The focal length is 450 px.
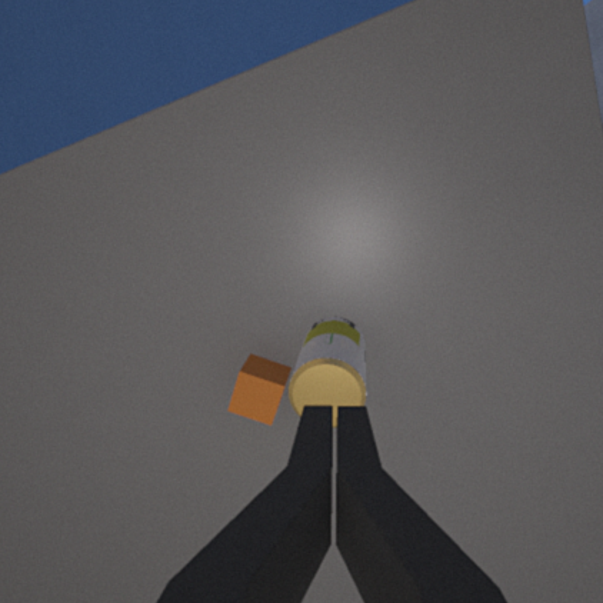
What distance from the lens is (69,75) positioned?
44.42 inches

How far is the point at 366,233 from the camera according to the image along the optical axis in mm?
457

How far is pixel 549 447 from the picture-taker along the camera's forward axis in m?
0.492

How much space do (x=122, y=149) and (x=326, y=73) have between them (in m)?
0.210

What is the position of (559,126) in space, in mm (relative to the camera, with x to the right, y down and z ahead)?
(236, -159, 409)

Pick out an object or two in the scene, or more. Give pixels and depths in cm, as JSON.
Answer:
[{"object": "block", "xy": [259, 389], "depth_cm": 46.5}, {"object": "can", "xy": [330, 367], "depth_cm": 36.9}]

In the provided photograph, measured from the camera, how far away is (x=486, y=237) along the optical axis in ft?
1.451

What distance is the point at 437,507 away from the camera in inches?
20.94

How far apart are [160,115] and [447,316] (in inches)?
13.61

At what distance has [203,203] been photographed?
47.1 cm

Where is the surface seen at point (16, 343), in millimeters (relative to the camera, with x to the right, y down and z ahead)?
(-325, 50, 542)

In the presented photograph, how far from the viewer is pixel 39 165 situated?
0.482 m

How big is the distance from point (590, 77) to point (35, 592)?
917mm

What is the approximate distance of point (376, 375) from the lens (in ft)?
1.627

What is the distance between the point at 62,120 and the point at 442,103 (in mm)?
1048
